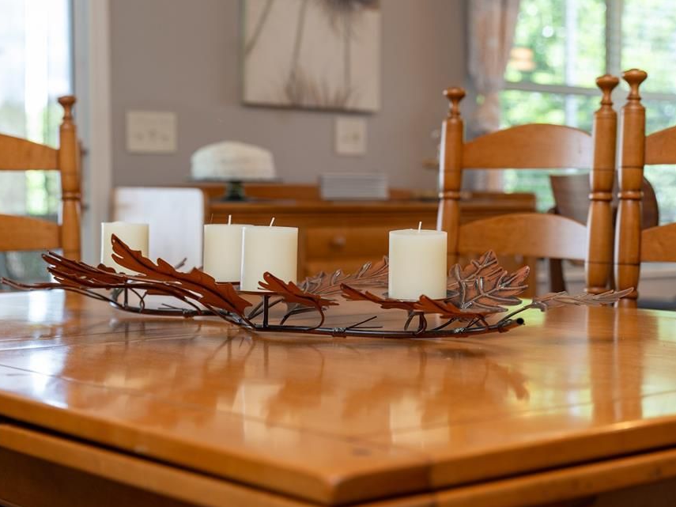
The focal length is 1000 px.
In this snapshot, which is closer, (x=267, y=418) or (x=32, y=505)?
(x=267, y=418)

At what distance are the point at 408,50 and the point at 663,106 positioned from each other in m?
1.76

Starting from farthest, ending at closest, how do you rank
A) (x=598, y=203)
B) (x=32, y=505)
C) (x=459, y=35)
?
1. (x=459, y=35)
2. (x=598, y=203)
3. (x=32, y=505)

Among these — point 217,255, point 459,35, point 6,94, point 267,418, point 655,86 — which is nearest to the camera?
point 267,418

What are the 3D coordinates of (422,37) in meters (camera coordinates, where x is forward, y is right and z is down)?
(4.04, 0.34, -0.87)

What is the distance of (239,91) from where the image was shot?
3556 millimetres

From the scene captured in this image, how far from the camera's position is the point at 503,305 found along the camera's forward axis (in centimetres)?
109

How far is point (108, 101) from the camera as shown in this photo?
10.7 feet

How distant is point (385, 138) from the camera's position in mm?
3939

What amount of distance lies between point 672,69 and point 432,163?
203 cm

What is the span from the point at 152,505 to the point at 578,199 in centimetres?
269

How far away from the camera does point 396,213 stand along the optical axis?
3257 mm

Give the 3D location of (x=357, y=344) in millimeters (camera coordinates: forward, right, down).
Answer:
(1029, 20, 93)

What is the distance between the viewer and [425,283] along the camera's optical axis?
1060 millimetres

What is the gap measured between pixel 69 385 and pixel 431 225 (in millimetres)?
2642

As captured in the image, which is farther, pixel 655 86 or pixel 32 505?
pixel 655 86

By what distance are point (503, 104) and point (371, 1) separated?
896 mm

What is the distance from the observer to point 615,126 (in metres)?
1.73

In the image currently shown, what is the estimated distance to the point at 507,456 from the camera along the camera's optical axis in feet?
1.94

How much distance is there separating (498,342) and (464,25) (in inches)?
131

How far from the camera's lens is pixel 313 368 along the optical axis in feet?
2.88

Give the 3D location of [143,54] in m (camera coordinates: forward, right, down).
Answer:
(3.35, -0.65, -0.67)

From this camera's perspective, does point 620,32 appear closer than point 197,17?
No
